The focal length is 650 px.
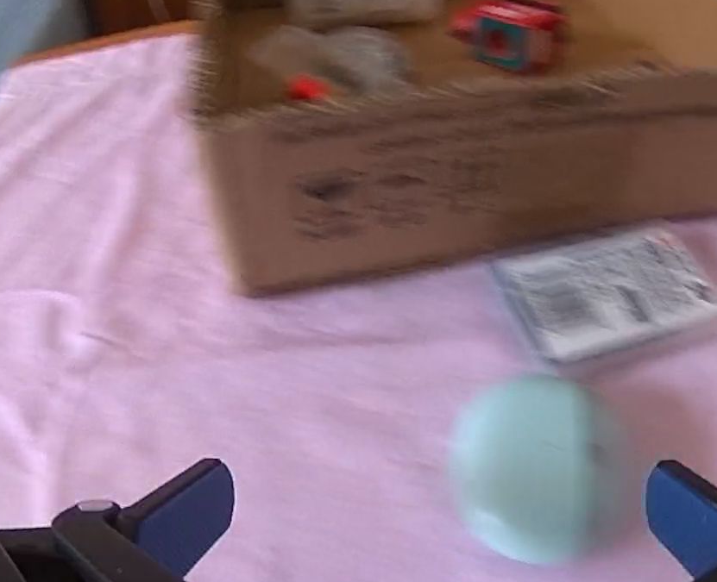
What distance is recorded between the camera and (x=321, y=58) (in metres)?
0.24

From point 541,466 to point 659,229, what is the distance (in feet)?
0.43

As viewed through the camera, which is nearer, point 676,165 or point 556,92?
point 556,92

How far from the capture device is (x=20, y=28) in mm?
636

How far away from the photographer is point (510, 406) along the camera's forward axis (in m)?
0.18

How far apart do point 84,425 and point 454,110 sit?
158 mm

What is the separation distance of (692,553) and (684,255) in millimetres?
162

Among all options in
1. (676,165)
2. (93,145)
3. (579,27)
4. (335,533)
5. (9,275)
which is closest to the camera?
(335,533)

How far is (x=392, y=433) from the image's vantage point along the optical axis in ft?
0.65

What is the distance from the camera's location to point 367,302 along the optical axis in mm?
233

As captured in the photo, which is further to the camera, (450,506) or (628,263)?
(628,263)

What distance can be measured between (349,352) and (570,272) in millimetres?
85

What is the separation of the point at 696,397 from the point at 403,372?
10.3 centimetres

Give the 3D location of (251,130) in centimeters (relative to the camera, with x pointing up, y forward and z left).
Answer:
(4.6, 18.1, 3.2)

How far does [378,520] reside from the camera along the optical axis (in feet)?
0.58

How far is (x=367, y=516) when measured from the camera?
17.9 cm

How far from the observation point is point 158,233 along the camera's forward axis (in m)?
0.26

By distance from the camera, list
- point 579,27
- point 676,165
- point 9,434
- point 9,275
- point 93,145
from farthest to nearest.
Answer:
point 579,27
point 93,145
point 9,275
point 676,165
point 9,434

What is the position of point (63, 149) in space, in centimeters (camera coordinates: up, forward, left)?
(7.4, 30.9, 15.7)

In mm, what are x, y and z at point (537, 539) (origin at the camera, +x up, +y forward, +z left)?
(-65, 155, -46)

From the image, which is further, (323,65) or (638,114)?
(323,65)

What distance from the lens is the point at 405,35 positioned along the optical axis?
1.144 ft

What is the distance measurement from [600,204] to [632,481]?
0.359 ft
